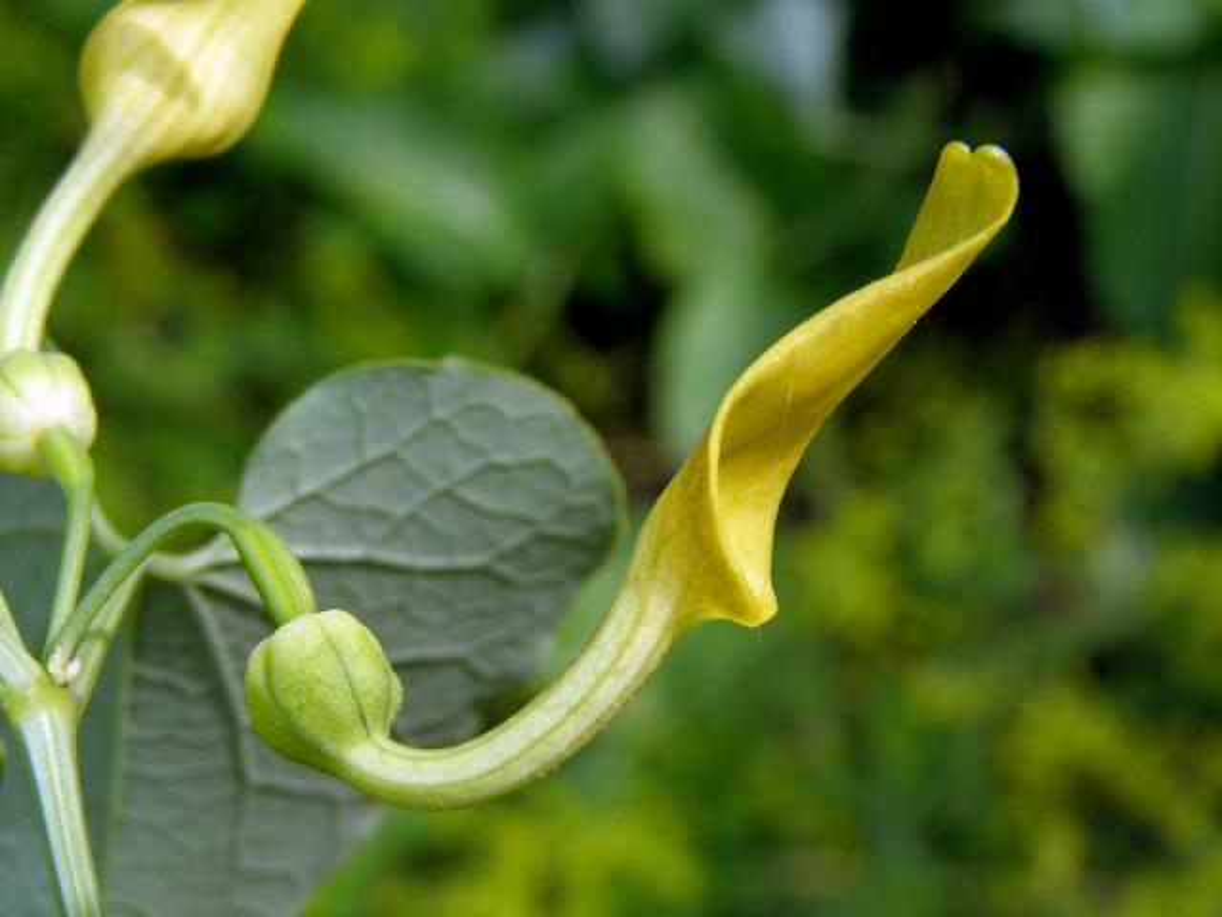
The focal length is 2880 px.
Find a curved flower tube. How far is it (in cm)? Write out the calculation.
Position in the image: (671, 556)
Edges: (344, 780), (1014, 201)
Size in the image = √((1014 − 344)² + (780 − 201)²) = 886 px
Actual size ≈ 2.7 cm
Depth = focal length × actual size / size in the image = 2880 × 2.7 / 886 = 8.8 cm
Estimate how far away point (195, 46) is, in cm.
11.1
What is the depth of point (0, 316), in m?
0.103
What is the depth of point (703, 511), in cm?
8.7
